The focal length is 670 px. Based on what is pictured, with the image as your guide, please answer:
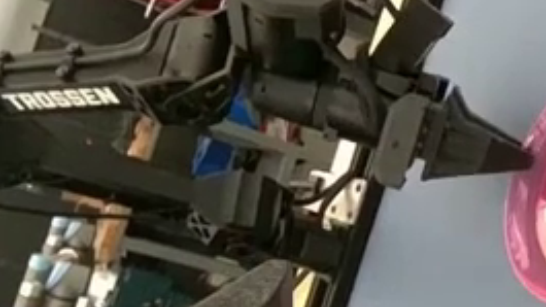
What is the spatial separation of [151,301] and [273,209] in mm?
2231

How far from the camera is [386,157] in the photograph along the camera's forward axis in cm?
39.6

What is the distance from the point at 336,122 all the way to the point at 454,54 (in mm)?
237

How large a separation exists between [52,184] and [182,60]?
0.709 feet

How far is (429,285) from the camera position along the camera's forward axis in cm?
55.1

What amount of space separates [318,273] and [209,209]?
0.150 m

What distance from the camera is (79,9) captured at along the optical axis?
14.581 feet

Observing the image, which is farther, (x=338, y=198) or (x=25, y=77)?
(x=338, y=198)

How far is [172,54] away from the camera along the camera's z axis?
0.485 m

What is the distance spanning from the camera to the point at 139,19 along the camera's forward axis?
4.482 m

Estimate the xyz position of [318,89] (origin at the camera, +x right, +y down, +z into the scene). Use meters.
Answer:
(0.033, -0.044, 0.463)

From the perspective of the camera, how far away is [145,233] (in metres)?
2.963

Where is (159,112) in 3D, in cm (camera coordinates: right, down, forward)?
(-7.6, -2.8, 48.5)

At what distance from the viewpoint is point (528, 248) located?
429 millimetres

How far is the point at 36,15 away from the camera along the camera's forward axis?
440.6 centimetres

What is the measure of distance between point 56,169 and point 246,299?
55.1 cm

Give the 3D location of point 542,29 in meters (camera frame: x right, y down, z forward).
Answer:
(0.214, -0.099, 0.508)

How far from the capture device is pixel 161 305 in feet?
9.225

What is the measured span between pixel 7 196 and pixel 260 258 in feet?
0.765
